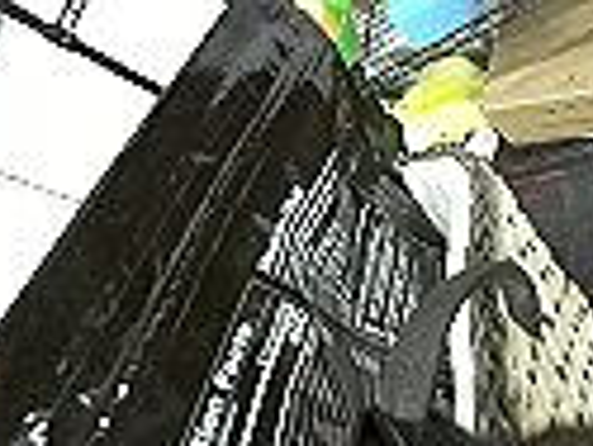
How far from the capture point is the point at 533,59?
0.559m

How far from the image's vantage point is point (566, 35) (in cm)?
52.9

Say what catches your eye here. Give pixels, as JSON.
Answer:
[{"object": "dark curved handle", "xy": [429, 320]}, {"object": "large black glossy slab", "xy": [206, 239]}]

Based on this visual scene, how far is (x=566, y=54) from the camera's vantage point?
0.523m

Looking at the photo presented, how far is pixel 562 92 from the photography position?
0.520m

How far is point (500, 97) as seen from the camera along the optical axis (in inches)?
23.21

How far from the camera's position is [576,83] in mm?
504
